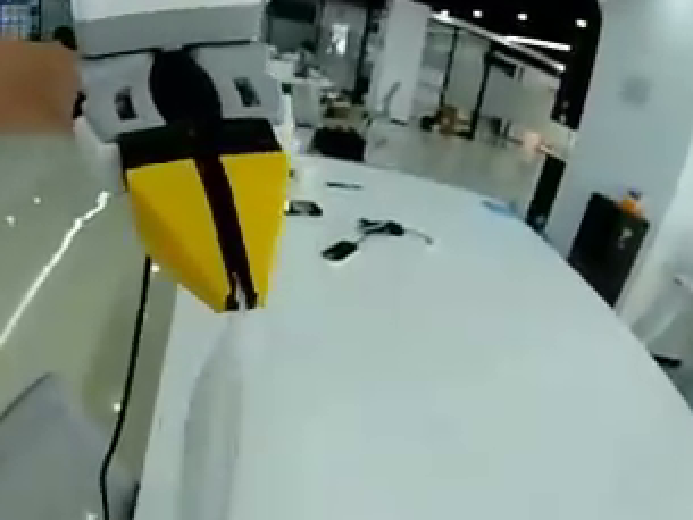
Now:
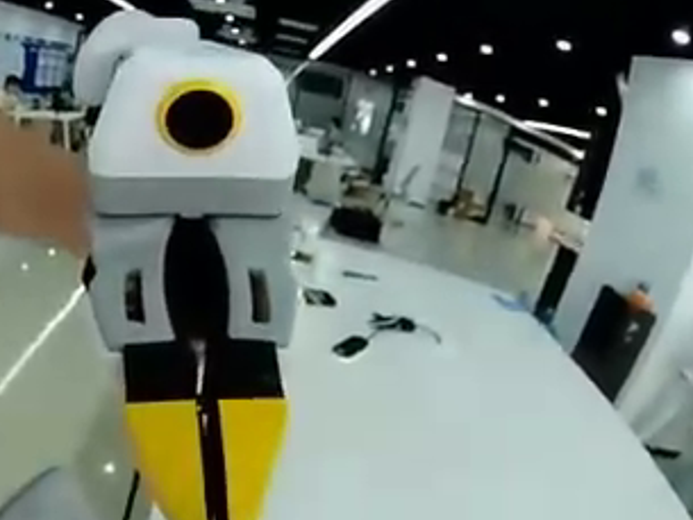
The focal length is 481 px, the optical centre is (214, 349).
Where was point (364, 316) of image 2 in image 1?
[351, 223]
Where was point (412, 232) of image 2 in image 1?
[396, 149]
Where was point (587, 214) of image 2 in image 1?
[572, 123]
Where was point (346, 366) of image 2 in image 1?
[335, 269]
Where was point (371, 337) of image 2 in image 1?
[359, 241]
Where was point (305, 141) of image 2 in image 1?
[281, 65]
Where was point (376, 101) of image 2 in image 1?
[350, 23]
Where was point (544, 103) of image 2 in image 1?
[522, 17]
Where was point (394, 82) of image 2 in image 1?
[367, 4]
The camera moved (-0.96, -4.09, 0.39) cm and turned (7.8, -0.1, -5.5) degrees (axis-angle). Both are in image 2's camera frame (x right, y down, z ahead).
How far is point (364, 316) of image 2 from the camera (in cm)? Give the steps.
In image 1: (351, 223)
Lens distortion: too large to triangulate
Depth by eye ≈ 117.7 cm
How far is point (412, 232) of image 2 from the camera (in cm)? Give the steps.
In image 1: (396, 149)
Lens distortion: too large to triangulate
Depth by eye ≈ 532.7 cm
